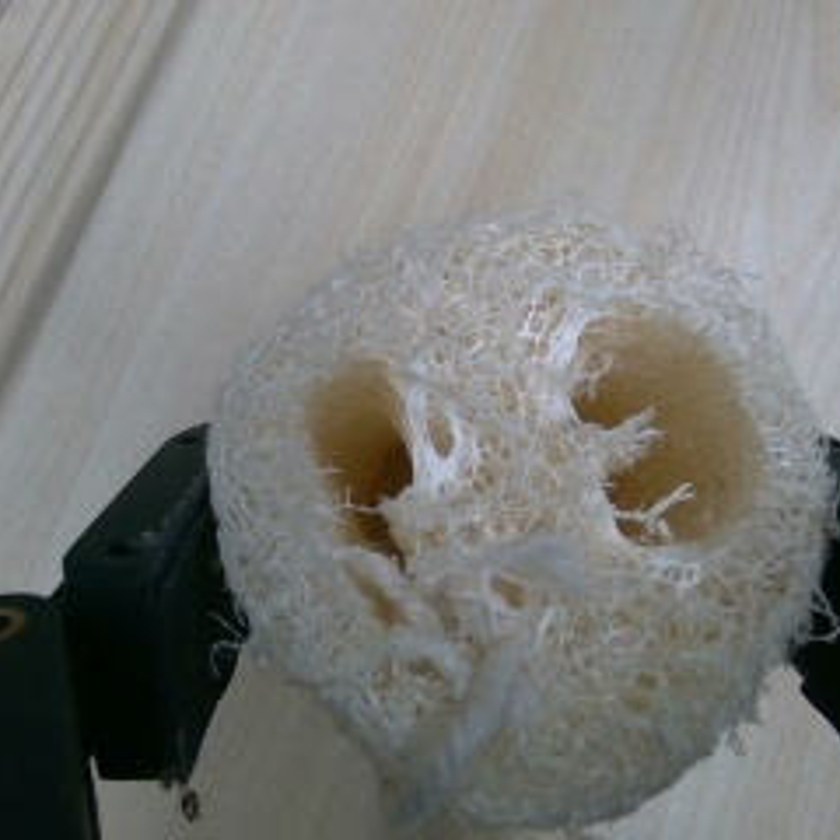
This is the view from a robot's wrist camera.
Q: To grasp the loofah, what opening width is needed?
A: 4.9 cm.
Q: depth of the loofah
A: 6.2 cm.
